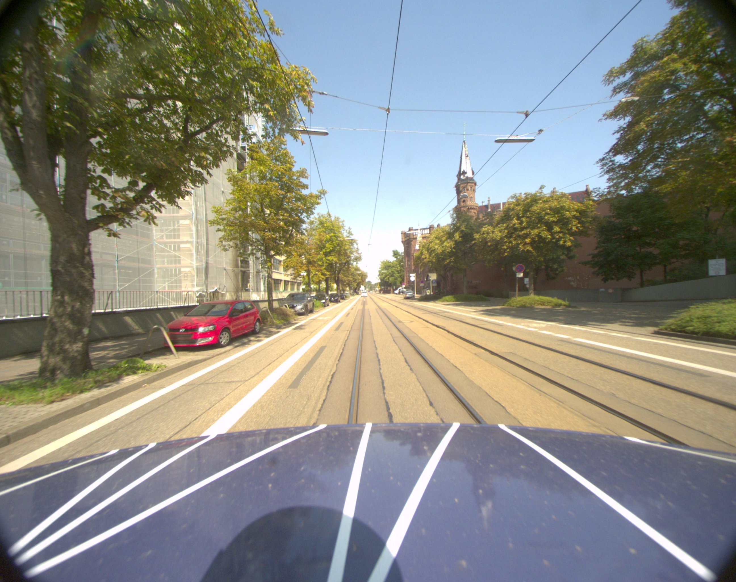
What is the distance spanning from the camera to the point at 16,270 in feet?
40.3

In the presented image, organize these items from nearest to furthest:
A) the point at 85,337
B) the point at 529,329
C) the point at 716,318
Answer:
the point at 85,337, the point at 716,318, the point at 529,329

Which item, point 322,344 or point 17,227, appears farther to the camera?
point 17,227

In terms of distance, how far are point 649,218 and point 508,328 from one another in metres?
24.1

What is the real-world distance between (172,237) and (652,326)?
28351 millimetres

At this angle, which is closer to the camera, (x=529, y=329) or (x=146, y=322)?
(x=529, y=329)

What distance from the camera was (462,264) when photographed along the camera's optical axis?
30676 millimetres

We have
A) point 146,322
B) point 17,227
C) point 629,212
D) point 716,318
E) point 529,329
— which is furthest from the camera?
point 629,212

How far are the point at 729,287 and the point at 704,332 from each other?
860 inches

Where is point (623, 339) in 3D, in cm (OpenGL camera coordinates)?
(752, -135, -766)

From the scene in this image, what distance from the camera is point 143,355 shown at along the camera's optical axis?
7.40m

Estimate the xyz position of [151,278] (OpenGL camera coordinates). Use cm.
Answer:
(-1832, 127, -2176)

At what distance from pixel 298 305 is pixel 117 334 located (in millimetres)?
9411

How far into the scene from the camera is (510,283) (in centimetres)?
3891

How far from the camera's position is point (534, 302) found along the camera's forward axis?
18.0 metres

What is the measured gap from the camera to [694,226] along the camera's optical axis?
20.8m

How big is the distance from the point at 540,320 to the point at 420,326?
589cm

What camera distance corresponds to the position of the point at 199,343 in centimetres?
737

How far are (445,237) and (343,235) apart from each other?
13.5 meters

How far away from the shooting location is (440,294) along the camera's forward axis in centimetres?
4474

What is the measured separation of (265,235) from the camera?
15.0 m

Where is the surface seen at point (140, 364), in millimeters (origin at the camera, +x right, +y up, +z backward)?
(-5881, -1810, -6625)
